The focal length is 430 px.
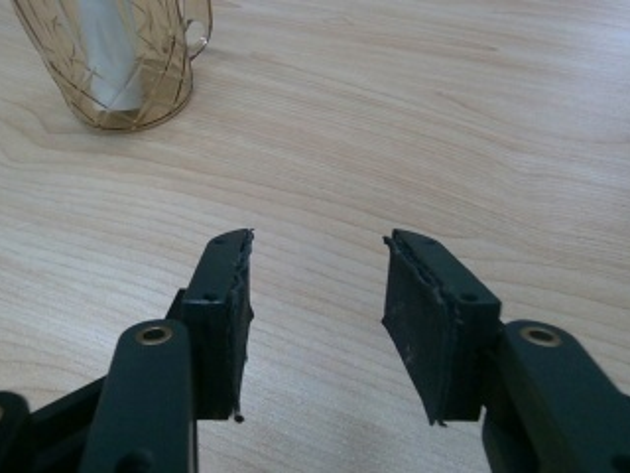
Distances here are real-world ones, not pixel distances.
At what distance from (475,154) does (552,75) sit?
88 mm

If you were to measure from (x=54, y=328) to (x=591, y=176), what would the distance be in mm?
245

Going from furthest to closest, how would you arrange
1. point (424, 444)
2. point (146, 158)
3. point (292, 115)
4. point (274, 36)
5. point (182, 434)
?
point (274, 36) > point (292, 115) > point (146, 158) > point (424, 444) > point (182, 434)

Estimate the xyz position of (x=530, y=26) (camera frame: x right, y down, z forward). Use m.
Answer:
(0.140, -0.137, 0.290)

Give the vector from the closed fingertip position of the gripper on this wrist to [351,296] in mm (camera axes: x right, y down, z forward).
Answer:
(14, 17, 56)

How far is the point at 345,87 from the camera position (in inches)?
9.77

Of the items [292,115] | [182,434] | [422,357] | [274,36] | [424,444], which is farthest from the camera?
[274,36]

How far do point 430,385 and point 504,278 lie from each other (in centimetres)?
11.0

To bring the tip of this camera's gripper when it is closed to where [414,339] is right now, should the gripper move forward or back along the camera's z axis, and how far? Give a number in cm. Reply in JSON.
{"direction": "back", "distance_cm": 2.5}

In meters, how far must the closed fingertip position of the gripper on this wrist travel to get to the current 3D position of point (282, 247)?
0.07

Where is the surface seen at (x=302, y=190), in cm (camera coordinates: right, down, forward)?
(-0.6, -2.2, 20.1)

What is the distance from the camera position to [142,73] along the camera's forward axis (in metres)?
0.21

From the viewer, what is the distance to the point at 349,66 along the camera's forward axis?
0.855 ft

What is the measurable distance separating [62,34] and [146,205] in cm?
8.6

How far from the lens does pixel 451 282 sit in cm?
7.8

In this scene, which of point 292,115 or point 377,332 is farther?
point 292,115

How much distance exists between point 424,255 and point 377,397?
77 millimetres

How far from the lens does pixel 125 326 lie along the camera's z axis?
158 millimetres

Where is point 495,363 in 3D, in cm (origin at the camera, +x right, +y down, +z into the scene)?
(2.9, 2.1, 7.2)

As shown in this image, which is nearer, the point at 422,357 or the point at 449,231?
the point at 422,357

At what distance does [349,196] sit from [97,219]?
0.12 meters

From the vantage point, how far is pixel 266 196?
19.8cm

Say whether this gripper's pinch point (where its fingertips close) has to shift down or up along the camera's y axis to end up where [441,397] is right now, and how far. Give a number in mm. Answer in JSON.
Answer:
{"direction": "down", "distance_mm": 22}

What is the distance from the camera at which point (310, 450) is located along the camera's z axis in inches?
5.37

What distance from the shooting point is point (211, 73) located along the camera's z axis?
0.26 meters

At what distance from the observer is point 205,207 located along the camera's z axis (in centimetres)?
19.3

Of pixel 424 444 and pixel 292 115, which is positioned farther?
pixel 292 115
